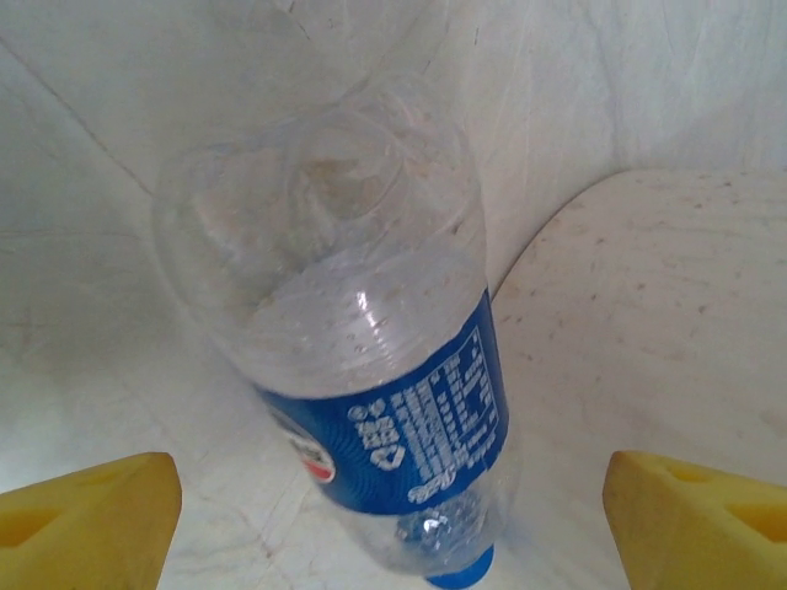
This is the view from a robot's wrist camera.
wrist camera: gripper needs up or down to point at the small bottle?
Up.
What depth does the camera see the blue label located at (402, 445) at?
10 cm.
